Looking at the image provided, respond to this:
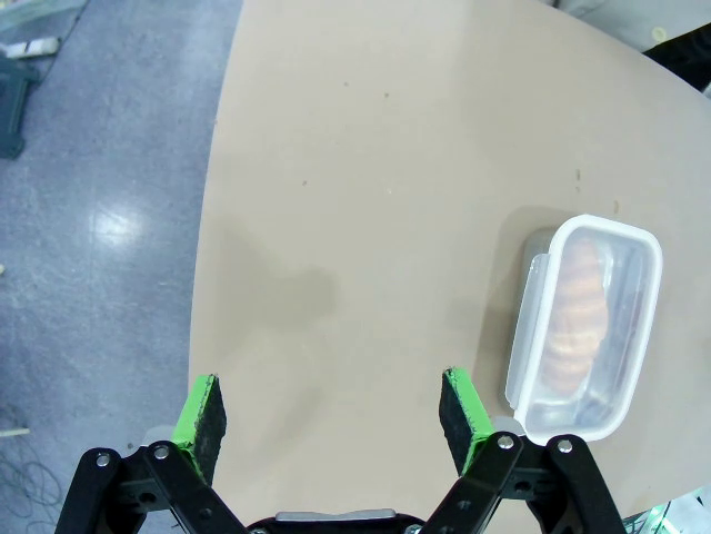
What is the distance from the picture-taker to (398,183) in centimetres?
30.8

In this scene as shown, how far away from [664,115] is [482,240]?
0.933ft

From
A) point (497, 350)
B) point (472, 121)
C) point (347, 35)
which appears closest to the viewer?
point (347, 35)

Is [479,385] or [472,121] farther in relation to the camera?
[479,385]

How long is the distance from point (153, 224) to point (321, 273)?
95.2 cm

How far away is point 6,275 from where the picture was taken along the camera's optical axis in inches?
40.71

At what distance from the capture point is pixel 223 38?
1.023 meters

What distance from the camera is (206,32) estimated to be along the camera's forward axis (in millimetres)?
1013

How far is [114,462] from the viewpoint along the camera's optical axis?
8.1 centimetres

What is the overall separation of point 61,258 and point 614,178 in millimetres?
1394

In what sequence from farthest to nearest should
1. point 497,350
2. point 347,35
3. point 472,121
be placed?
point 497,350
point 472,121
point 347,35

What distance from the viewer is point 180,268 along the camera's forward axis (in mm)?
1089

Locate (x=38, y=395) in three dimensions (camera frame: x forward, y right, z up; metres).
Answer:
(1.103, -1.165, -0.451)

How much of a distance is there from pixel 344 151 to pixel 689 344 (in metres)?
0.474

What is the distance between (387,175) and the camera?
30.6 centimetres

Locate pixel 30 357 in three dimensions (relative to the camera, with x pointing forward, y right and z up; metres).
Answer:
(1.081, -1.159, -0.303)

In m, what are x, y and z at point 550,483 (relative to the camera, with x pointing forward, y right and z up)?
(0.087, 0.051, -0.055)

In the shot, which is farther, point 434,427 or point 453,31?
point 434,427

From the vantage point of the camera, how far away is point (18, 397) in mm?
1105

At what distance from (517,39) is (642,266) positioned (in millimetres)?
239

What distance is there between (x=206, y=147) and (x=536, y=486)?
1155mm

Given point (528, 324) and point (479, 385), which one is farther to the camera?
point (479, 385)

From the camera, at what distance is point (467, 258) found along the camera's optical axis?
0.324 metres
